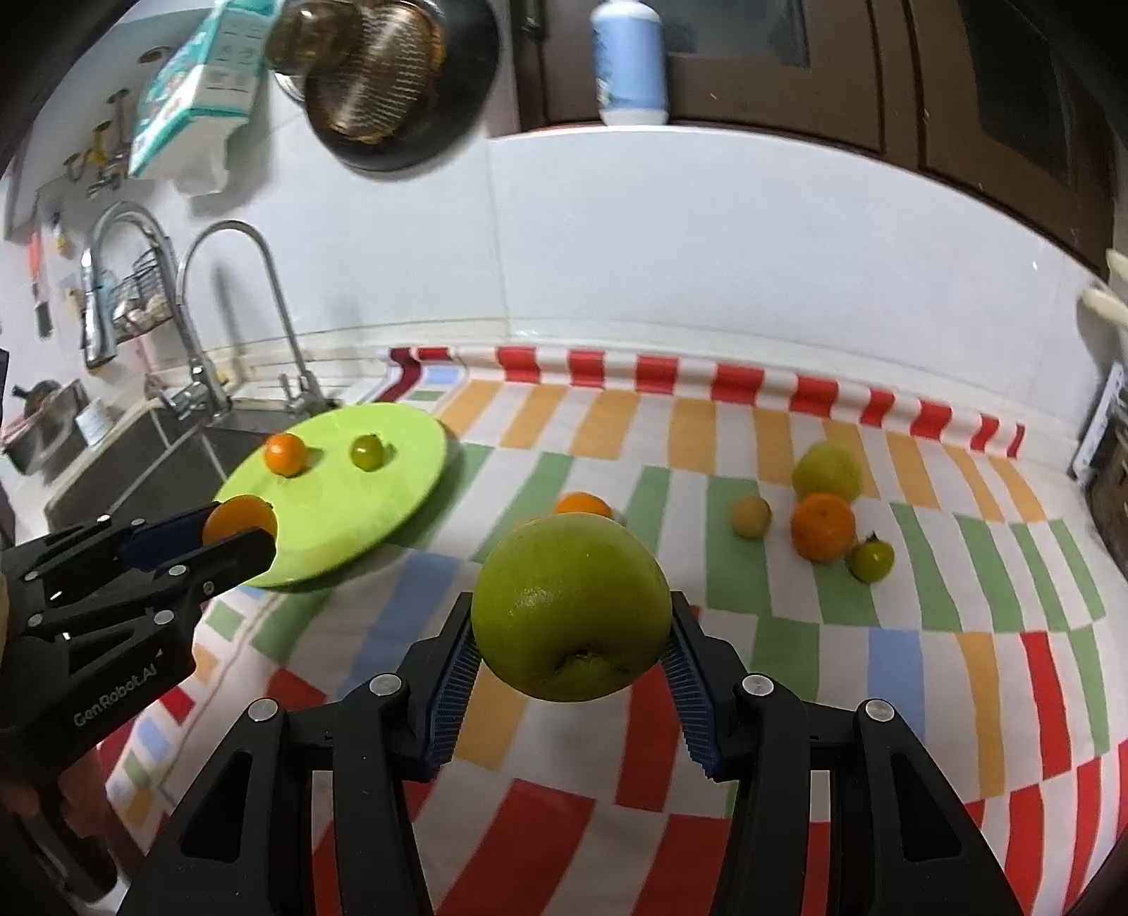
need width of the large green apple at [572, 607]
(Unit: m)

0.046 m

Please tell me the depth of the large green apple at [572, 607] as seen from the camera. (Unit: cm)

8.6 cm

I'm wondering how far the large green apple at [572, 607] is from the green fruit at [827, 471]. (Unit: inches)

8.9 in

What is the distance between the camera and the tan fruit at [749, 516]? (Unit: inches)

9.6 in

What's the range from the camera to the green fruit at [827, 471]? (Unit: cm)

24.0 cm

